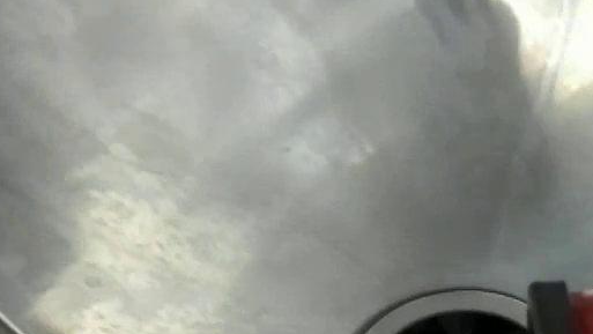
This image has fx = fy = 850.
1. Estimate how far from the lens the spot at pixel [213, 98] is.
Depth: 33.5 cm.
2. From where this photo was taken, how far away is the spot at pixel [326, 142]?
Roughly 33.7 cm.
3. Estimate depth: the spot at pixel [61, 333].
It's roughly 38.6 cm from the lens.
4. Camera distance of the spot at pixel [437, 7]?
Looks like 30.9 cm.
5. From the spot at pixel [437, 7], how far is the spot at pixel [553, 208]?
Straight line: 9.7 cm.
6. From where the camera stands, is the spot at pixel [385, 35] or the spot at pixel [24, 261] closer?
The spot at pixel [385, 35], I think.
